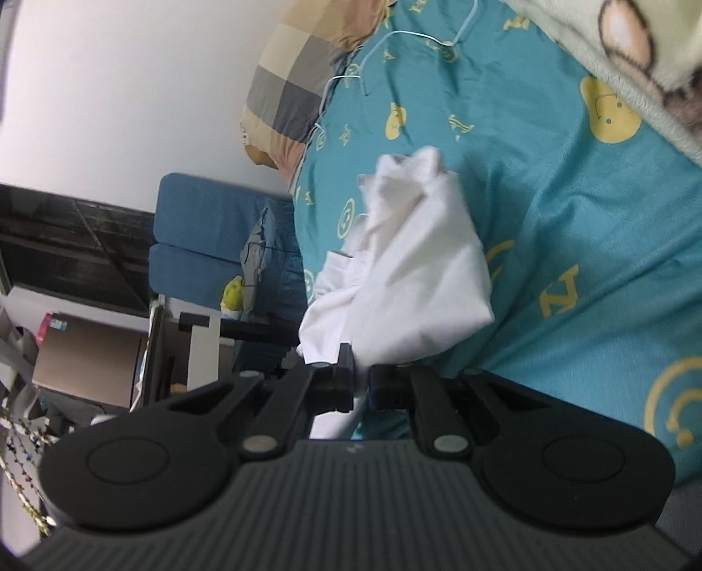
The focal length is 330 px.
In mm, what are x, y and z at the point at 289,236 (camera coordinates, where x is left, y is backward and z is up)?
(244, -1164, 134)

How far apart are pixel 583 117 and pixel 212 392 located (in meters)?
0.303

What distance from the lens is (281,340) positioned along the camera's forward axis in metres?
1.038

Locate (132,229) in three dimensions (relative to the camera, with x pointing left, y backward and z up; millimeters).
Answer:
(1245, -1492, 243)

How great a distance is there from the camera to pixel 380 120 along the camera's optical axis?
0.546 meters

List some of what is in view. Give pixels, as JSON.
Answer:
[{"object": "fuzzy cream blanket", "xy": [614, 57]}]

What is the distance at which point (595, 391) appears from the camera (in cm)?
16.5

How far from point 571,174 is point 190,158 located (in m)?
1.437

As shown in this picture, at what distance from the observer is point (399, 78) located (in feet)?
1.696

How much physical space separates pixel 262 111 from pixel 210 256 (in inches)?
30.90

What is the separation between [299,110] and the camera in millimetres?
917

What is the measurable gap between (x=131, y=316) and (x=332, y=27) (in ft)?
7.010

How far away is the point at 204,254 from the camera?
1.467m

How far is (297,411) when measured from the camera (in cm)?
6.9

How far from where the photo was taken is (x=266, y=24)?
927 mm

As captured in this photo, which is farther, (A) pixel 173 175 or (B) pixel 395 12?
(A) pixel 173 175

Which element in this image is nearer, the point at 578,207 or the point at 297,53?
the point at 578,207

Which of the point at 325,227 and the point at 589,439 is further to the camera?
the point at 325,227
